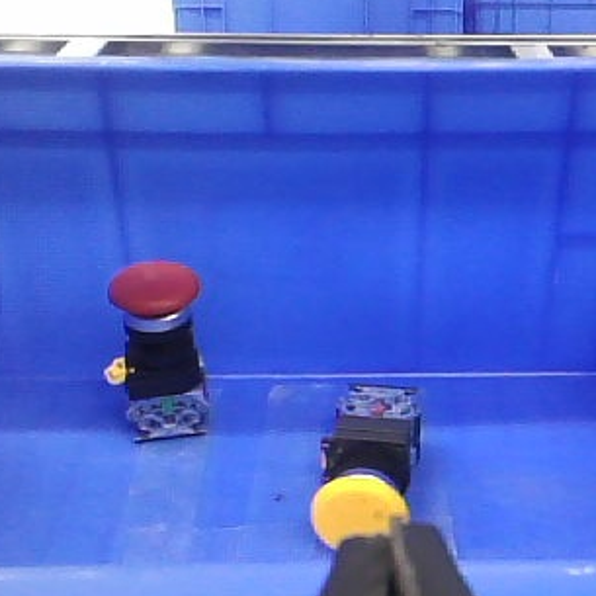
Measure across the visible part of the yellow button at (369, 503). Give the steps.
Real size ≈ 3.4 cm
Endpoints: (313, 519), (400, 495)
Apparent size = sqrt((400 - 313)^2 + (519 - 495)^2) = 90 px
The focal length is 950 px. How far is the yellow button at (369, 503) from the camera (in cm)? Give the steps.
Distance from the camera = focal length * real size / apparent size = 950 * 3.4 / 90 = 35.9 cm
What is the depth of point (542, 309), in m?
0.444
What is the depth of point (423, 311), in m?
0.443
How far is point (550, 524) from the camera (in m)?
0.377
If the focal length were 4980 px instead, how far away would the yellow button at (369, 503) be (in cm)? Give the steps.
Distance from the camera = focal length * real size / apparent size = 4980 * 3.4 / 90 = 188.1 cm
